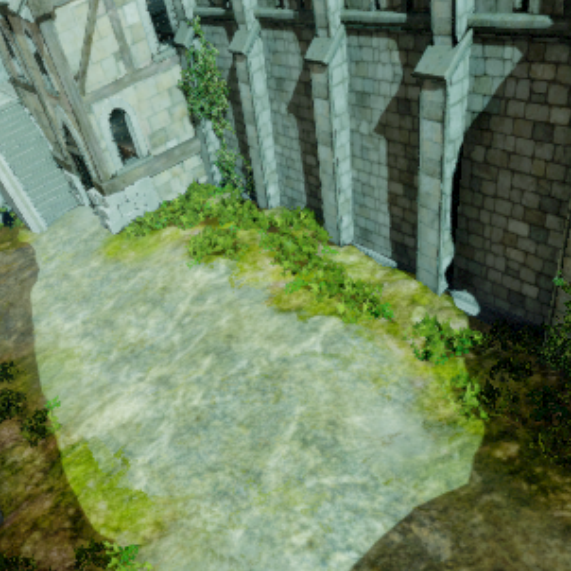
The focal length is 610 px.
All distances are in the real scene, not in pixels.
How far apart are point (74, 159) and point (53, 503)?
619 inches

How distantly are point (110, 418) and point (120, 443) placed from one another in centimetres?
110

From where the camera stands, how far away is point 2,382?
1640 centimetres

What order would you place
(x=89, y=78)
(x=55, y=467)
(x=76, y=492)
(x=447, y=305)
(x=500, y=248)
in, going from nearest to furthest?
(x=76, y=492)
(x=55, y=467)
(x=500, y=248)
(x=447, y=305)
(x=89, y=78)

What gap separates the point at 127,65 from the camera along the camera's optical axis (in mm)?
21338

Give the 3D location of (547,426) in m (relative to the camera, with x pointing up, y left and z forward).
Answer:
(-2.74, -4.84, 11.88)

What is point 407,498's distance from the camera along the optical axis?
11.0m

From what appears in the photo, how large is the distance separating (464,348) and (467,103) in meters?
4.97

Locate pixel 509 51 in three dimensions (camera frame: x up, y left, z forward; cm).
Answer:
(395, -385, 1267)

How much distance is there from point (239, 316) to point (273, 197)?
19.8 feet

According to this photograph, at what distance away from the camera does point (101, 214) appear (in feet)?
74.7

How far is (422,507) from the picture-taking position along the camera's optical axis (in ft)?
35.2

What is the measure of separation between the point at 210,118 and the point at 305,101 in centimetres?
568

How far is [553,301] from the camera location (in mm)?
12886

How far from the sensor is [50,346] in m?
17.5

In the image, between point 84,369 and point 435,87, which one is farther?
point 84,369

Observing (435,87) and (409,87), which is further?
(409,87)

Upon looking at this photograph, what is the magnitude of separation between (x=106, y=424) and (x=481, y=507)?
8281 millimetres

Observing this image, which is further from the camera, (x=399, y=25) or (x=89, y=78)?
(x=89, y=78)

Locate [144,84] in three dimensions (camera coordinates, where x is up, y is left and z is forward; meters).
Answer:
(6.60, 4.94, 21.92)

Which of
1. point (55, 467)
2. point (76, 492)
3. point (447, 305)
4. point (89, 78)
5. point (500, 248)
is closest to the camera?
point (76, 492)

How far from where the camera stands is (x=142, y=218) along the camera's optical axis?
2260 cm

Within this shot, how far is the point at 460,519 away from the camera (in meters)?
10.4
